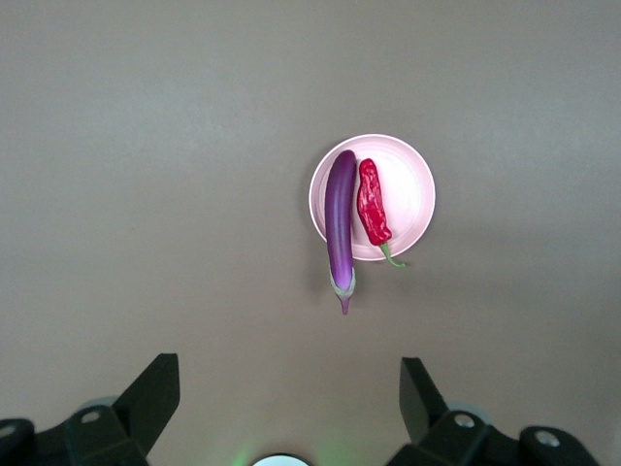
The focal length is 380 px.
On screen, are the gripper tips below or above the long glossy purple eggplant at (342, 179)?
Below.
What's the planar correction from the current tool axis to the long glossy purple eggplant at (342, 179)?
Right by 2.0 in; up by 4.4 in.
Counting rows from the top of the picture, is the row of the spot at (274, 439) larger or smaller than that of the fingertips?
Larger.
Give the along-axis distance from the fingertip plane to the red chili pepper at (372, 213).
16.5 in.
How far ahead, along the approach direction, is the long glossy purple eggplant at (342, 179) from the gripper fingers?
15.9 in.
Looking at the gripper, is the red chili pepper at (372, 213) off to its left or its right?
Right.
